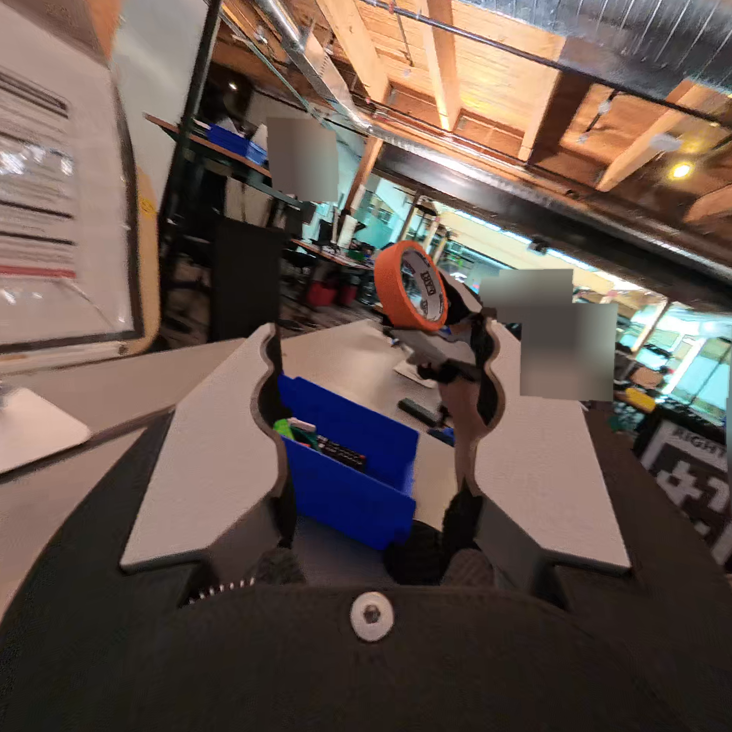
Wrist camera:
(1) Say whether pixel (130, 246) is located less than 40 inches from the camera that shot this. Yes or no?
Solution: yes
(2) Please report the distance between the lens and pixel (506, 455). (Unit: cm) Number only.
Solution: 7.7
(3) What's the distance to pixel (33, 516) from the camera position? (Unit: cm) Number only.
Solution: 38.7
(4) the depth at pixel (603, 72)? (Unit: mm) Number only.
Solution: 2194
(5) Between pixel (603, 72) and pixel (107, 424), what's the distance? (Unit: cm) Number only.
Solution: 310.8
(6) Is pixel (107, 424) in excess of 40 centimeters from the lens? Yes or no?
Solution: yes
